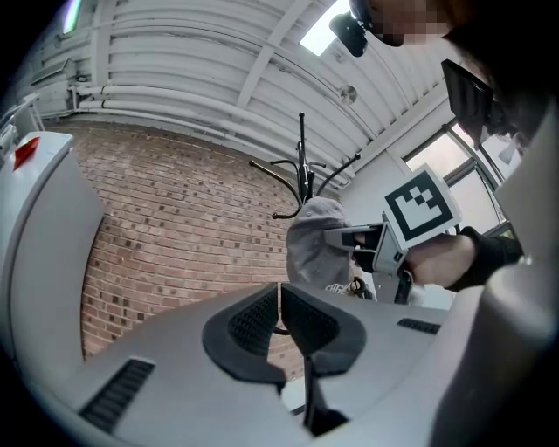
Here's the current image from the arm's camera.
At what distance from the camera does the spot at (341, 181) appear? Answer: Roughly 193.4 cm.
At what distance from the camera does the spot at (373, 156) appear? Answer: Roughly 169.1 cm.
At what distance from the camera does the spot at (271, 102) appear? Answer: Roughly 120.7 cm.
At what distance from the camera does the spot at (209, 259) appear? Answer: Roughly 79.6 cm.
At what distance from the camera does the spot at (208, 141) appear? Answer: Roughly 120.9 cm.
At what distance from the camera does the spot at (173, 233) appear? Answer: Roughly 73.3 cm.
